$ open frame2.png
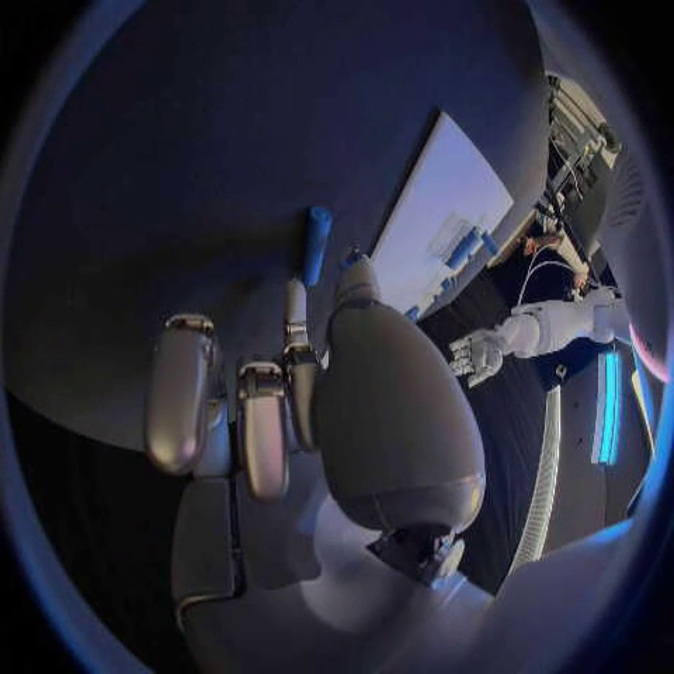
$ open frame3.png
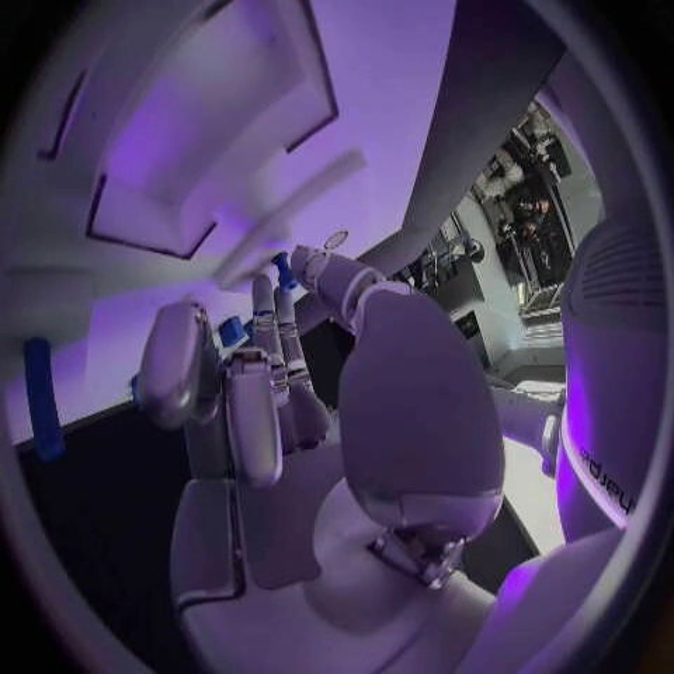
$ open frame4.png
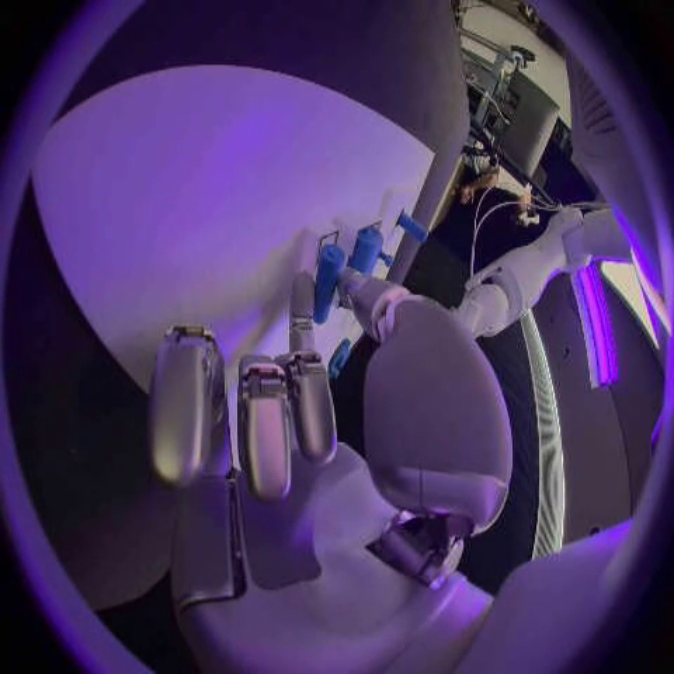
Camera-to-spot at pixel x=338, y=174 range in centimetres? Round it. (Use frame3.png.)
9

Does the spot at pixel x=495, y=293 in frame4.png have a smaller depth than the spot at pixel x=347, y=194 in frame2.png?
No

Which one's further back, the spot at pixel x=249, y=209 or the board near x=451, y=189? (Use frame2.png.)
board near x=451, y=189

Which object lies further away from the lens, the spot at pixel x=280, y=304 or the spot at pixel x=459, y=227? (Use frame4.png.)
spot at pixel x=459, y=227

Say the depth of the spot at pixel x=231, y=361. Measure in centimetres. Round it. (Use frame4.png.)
12

